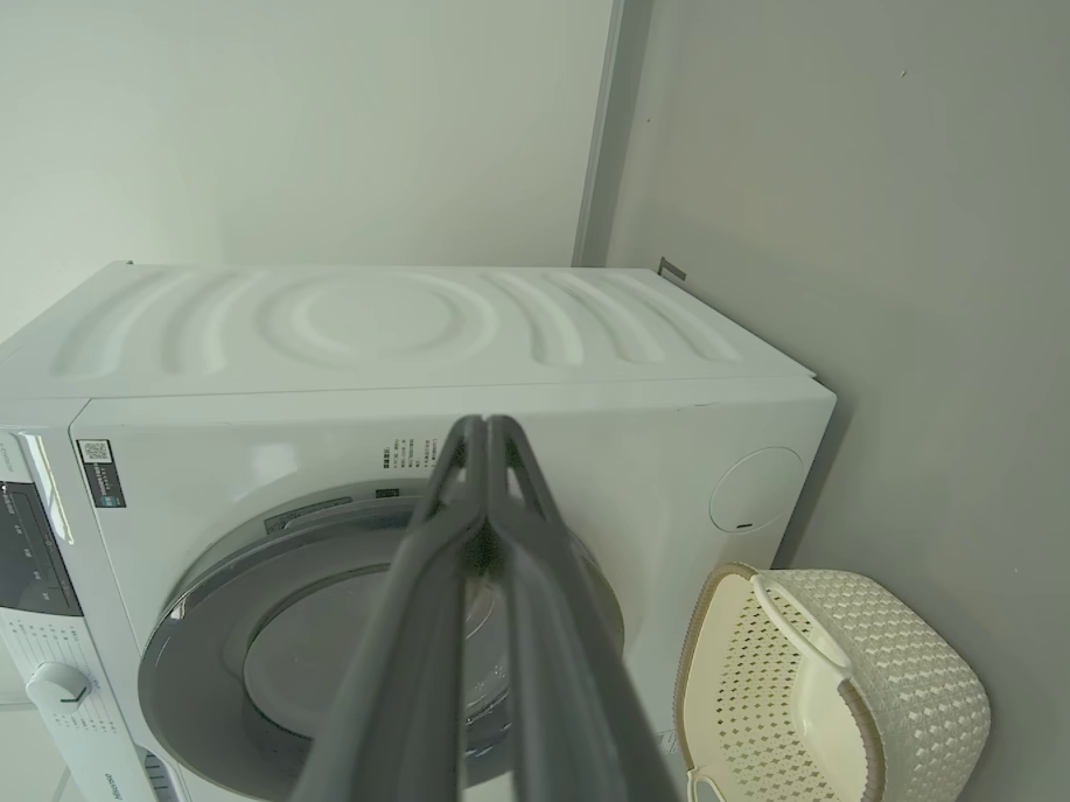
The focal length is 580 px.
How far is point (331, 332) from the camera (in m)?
0.614
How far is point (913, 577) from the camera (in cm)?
48.8
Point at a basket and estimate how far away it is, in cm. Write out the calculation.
Pixel: (836, 733)
Edge pixels: (677, 682), (980, 682)
Size in the image = 980 - 677 = 303 px
Actual size ≈ 26.6 cm
Distance from the camera = focal length * actual size / size in the image = 580 * 26.6 / 303 = 50.9 cm
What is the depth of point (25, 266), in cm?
88.0
